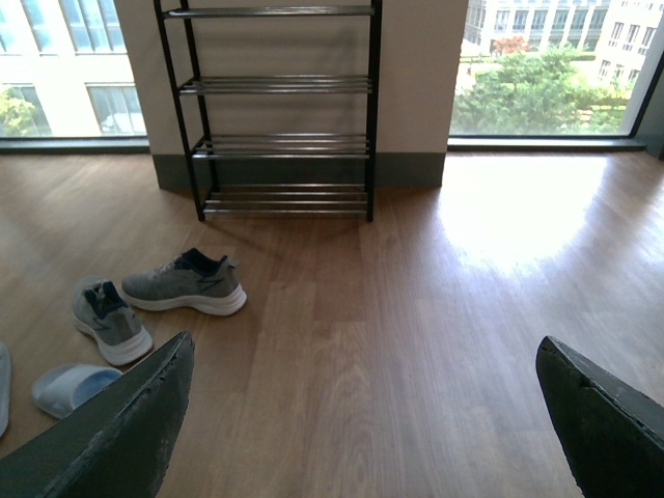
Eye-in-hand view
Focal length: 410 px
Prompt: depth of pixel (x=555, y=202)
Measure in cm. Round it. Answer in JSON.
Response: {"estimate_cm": 129}

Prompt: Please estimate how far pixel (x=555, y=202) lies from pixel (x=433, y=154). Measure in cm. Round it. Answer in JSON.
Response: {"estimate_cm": 42}

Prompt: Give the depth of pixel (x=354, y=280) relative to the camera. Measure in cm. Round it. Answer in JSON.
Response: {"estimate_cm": 94}

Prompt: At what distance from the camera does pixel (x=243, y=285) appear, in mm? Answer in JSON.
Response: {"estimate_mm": 926}

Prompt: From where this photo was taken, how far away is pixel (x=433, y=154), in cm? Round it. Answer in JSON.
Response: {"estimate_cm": 127}

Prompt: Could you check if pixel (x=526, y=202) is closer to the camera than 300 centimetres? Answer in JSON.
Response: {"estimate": true}

